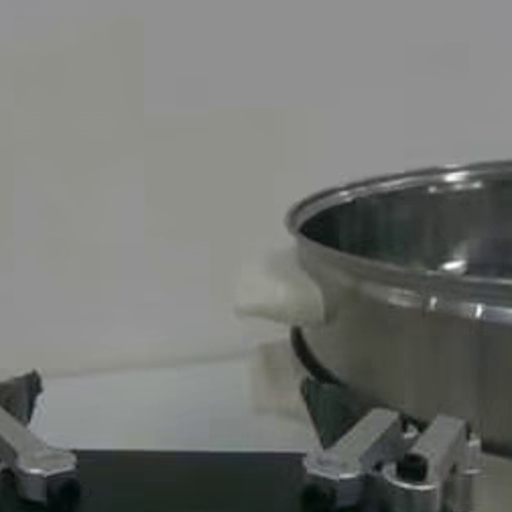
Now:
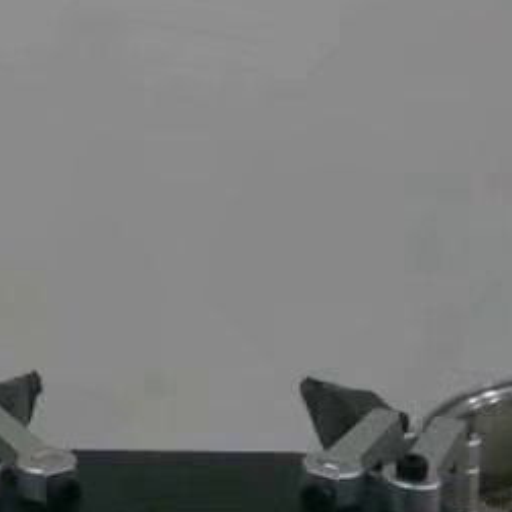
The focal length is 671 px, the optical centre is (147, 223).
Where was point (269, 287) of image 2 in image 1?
[167, 111]
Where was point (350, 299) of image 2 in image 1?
[247, 121]
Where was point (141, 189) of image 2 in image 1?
[35, 12]
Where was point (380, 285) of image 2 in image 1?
[276, 106]
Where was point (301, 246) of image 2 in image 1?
[199, 69]
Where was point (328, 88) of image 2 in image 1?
out of view
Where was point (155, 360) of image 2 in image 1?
[58, 189]
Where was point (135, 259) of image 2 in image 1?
[32, 86]
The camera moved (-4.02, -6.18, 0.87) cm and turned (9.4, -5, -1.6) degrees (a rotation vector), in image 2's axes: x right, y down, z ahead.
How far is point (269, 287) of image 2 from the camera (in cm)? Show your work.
Same point in image 1: (167, 111)
Lens distortion: small
Without the rotation = (167, 111) rotated by (-9.4, 5, 1.6) degrees = (227, 223)
Shift in y = 223 - 287 = -64 px
Pixels from centre = 223 - 223 = 0 px
Depth = (focal length * move down - pixels from centre * move ahead) / shift = (671 * (-6.18) - 0 * 0.87) / (-64) = (-4146.78 - 0) / (-64) = -4146.78 / (-64) = 64.8 cm
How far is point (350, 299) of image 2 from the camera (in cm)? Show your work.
Same point in image 1: (247, 121)
Lens distortion: small
Without the rotation = (247, 121) rotated by (-9.4, 5, 1.6) degrees = (308, 235)
Shift in y = 235 - 299 = -64 px
Pixels from centre = 235 - 223 = 12 px
Depth = (focal length * move down - pixels from centre * move ahead) / shift = (671 * (-6.18) - 12 * 0.87) / (-64) = (-4146.78 - 10.44) / (-64) = -4157.22 / (-64) = 65.0 cm
